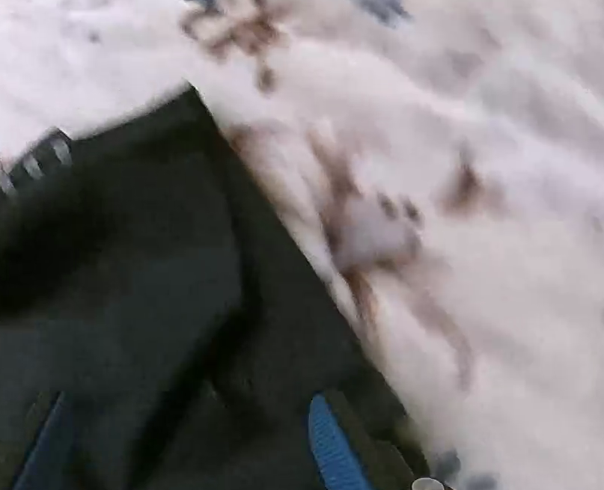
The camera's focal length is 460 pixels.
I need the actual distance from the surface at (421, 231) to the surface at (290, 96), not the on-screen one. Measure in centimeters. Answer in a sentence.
The estimated distance from the surface at (290, 96) to the surface at (421, 231) is 9.1 cm.

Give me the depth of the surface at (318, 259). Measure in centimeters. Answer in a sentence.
Seen from the camera, the surface at (318, 259) lies at a depth of 21.6 cm.

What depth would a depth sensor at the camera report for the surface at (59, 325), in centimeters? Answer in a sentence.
Measured from the camera, the surface at (59, 325) is 22.0 cm away.

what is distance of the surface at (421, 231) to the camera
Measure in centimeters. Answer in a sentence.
The camera depth at the surface at (421, 231) is 20.6 cm.

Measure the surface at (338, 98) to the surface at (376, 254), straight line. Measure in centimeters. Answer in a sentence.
The straight-line distance between the surface at (338, 98) and the surface at (376, 254) is 7.7 cm.

